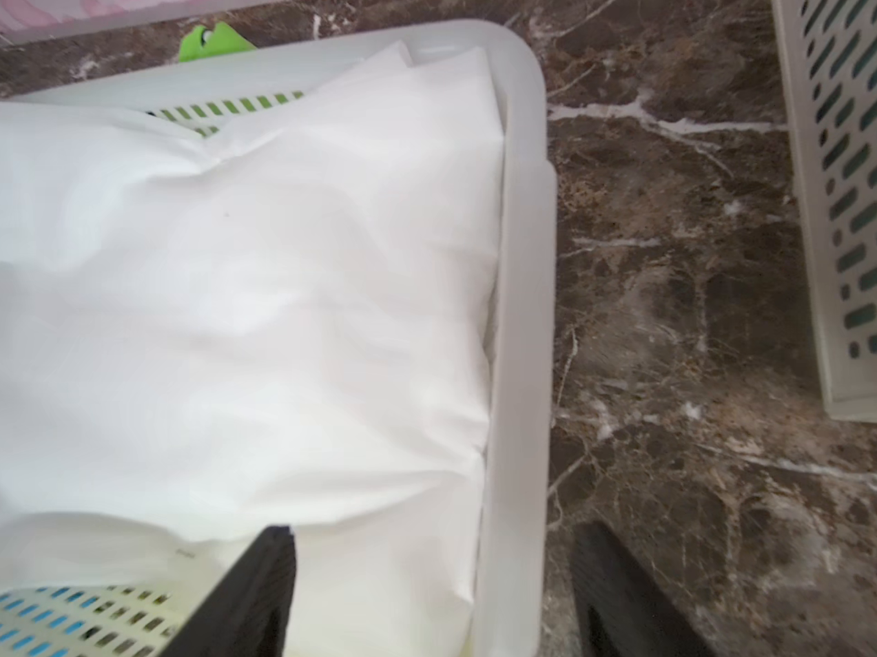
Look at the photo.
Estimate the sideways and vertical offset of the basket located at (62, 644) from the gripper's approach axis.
left: 6.1 inches, down: 4.9 inches

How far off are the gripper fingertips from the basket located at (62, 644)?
around 8.0 inches

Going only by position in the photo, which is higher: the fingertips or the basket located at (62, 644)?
the fingertips

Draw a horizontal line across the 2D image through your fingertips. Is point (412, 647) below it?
yes

